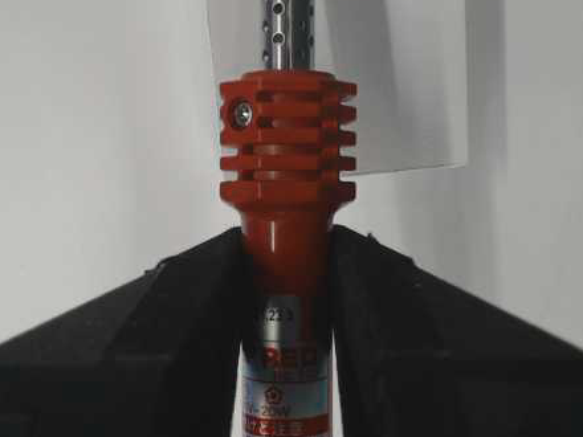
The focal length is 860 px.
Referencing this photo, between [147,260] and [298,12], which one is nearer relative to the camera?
[298,12]

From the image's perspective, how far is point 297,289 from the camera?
0.485 ft

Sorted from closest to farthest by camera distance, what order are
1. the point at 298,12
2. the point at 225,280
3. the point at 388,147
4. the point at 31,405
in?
1. the point at 31,405
2. the point at 225,280
3. the point at 298,12
4. the point at 388,147

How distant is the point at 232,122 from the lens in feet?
0.501

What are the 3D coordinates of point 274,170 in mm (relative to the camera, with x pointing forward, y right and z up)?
(146, -3, 8)

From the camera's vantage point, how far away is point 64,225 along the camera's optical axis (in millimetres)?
202

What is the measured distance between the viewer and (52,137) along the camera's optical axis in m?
0.197

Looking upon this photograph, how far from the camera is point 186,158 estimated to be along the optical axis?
0.658 ft

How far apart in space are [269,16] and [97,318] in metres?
0.076

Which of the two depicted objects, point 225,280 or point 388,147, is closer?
point 225,280

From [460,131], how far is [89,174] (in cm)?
8.5

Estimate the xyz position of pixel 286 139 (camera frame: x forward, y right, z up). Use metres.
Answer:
(0.145, -0.001, 0.013)

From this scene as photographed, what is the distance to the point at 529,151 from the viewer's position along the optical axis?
0.678 ft

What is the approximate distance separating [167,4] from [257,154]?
0.061 m

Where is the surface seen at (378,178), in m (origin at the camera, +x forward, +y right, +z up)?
(0.205, 0.021, 0.010)

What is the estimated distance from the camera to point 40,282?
205mm

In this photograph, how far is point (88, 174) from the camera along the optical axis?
0.655ft

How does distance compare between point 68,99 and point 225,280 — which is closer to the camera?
point 225,280

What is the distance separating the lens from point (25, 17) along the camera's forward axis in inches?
7.47

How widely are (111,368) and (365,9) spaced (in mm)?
117

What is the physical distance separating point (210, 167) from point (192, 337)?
0.358 feet

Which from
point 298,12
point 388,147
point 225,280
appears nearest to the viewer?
point 225,280

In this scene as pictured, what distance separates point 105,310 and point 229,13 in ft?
0.298
